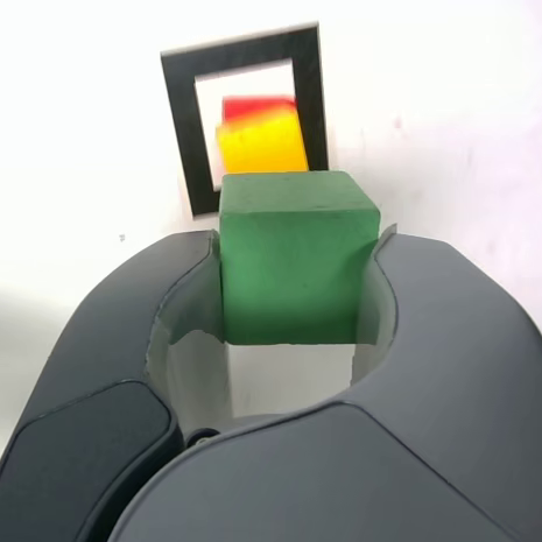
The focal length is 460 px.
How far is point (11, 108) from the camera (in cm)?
28.4
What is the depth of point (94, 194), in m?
0.309
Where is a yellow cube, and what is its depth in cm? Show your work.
Location: (261, 142)
Opposite edges: (220, 153), (300, 137)
Size in the image = sqrt((300 - 220)^2 + (153 - 137)^2) = 82 px
True size ≈ 3.9 cm
Depth = focal length * true size / size in the image = 460 * 3.9 / 82 = 21.9 cm
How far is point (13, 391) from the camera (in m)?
0.376
